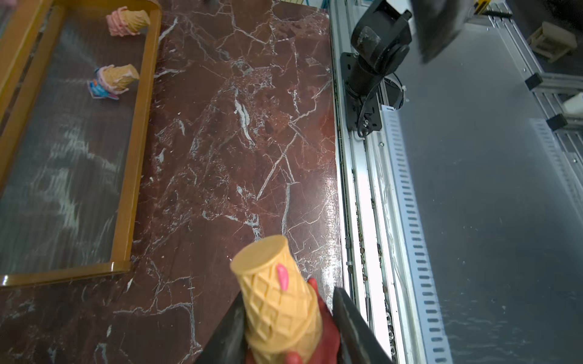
- distance from point (x=216, y=348) to the bottom tier near (x=138, y=126) (centimetres): 37
- additional distance point (x=175, y=220) beyond the cone near (x=277, y=299) (centimetres): 24
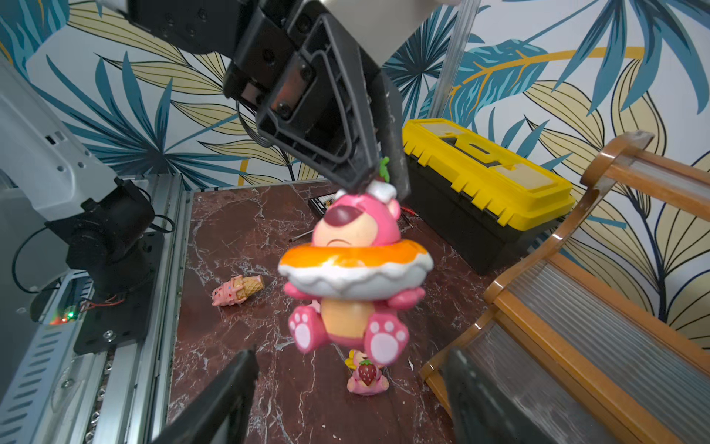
- distance from point (x=208, y=48) to point (x=200, y=86) (centimetres): 46
- additional distance point (x=372, y=411) beyond point (x=208, y=48) (centimetres): 14
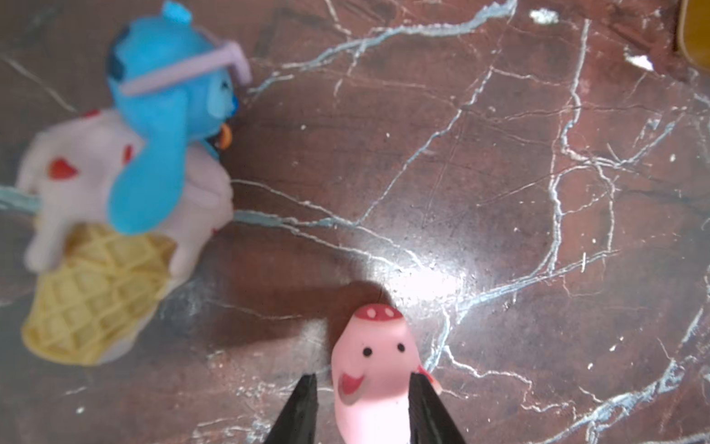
- distance from point (x=297, y=128) to point (x=446, y=159) (centimetres): 5
- additional distance point (x=598, y=273) beyond point (x=0, y=120) (centimetres): 6
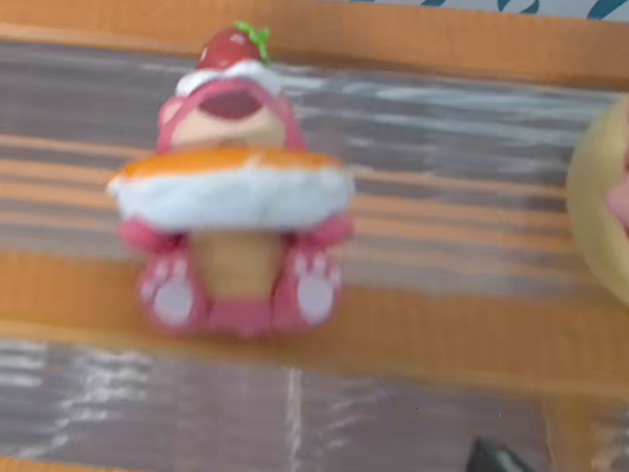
- distance from point (x=327, y=410) to point (x=487, y=379) (centimetres): 29
- additional distance point (x=487, y=379) beyond the cake near (x=228, y=197) (centimetres): 5
